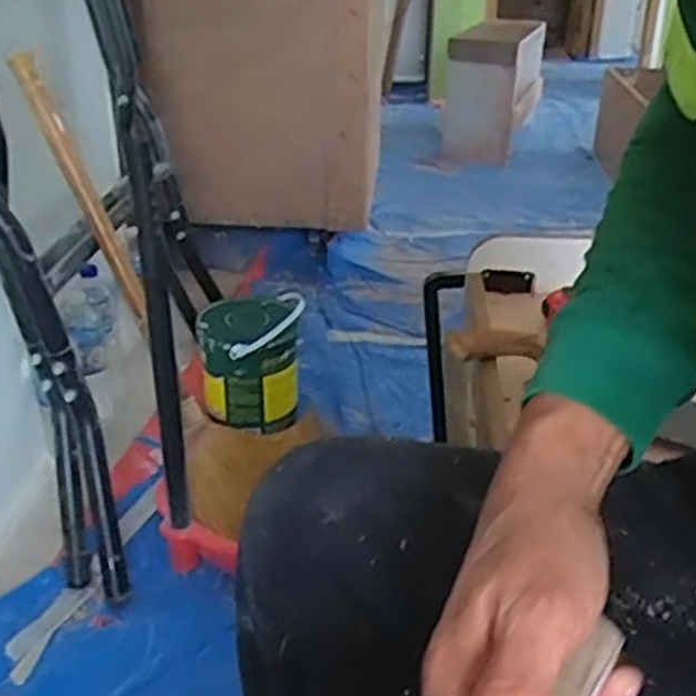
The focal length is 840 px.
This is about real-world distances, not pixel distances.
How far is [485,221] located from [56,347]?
5.355 ft

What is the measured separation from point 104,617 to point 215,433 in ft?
1.065

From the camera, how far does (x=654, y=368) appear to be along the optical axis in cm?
38.9

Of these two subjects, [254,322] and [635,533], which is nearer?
[635,533]

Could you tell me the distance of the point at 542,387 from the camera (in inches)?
15.18

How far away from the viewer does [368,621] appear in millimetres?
474

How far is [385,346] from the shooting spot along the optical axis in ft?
5.708

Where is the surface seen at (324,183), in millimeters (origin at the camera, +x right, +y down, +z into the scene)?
(-54, -381, 1966)

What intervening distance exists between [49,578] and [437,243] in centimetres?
148.9

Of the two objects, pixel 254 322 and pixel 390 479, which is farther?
pixel 254 322

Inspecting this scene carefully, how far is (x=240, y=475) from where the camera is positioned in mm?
1309

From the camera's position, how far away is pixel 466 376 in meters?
0.957

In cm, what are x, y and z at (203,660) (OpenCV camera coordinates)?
(-17.8, 38.3, 101.8)

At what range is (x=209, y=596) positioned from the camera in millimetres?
1110

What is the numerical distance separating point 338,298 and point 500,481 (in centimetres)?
159.7

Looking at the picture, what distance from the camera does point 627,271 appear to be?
399 millimetres

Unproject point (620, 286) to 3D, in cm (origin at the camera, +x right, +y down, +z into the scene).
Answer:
(12.9, -2.9, 39.6)

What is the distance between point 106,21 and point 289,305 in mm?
539

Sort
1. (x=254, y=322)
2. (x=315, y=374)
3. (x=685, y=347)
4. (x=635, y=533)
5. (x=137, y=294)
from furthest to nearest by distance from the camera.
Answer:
(x=315, y=374), (x=254, y=322), (x=137, y=294), (x=635, y=533), (x=685, y=347)

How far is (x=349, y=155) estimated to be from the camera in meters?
1.893

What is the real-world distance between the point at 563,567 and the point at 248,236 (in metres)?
1.960

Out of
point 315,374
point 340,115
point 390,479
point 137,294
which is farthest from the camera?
point 340,115

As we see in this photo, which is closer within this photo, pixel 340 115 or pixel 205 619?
pixel 205 619
